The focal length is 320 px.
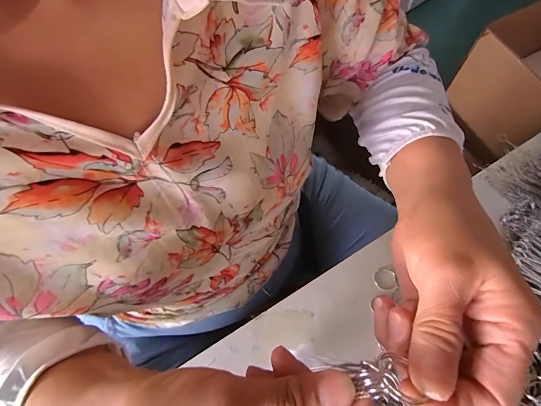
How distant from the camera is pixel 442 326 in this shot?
0.139m

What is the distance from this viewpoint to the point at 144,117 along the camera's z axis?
0.572ft

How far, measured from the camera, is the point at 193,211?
0.721ft

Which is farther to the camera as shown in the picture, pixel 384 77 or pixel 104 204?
pixel 384 77

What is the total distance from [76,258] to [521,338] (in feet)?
0.763

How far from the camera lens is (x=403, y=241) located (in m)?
0.170

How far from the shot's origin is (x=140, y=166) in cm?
18.5

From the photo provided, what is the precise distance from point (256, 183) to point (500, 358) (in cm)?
16.9

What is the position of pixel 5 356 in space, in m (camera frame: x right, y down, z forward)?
(-0.164, 0.096, 0.209)

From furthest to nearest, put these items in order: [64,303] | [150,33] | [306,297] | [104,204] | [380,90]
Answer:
[306,297] > [380,90] > [64,303] > [104,204] > [150,33]

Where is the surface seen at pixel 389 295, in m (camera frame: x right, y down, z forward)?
(0.133, 0.102, 0.344)

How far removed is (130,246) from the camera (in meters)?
0.207

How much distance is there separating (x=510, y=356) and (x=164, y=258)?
200 millimetres

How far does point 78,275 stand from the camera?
205 mm

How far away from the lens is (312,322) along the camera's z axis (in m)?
0.340

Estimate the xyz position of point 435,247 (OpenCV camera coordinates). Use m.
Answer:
(0.082, 0.022, 0.152)

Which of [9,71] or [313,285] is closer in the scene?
[9,71]

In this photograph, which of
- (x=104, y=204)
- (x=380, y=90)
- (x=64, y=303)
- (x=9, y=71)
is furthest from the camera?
(x=380, y=90)

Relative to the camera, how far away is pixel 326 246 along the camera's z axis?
1.480 ft

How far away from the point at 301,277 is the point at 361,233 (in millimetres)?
117

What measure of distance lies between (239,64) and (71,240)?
0.466ft

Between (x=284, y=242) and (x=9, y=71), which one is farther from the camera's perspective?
(x=284, y=242)

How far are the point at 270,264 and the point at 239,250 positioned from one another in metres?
0.101
